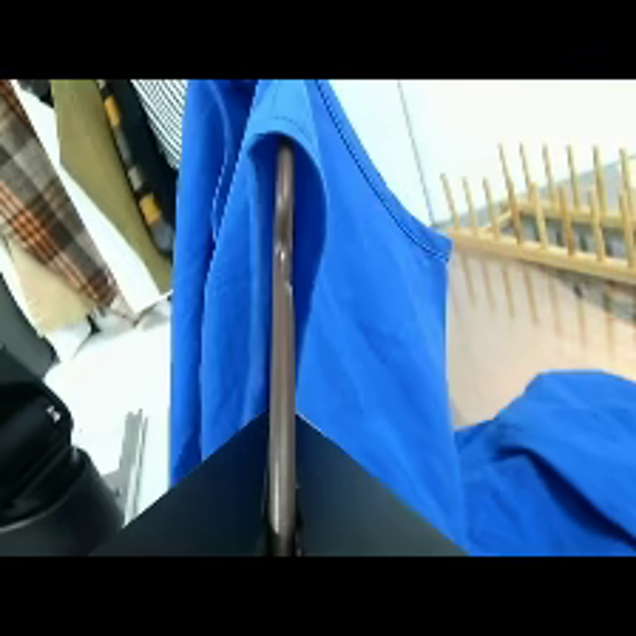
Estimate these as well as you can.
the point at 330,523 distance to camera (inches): 4.1
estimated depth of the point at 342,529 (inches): 4.0
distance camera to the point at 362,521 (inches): 4.1
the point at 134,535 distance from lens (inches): 4.4
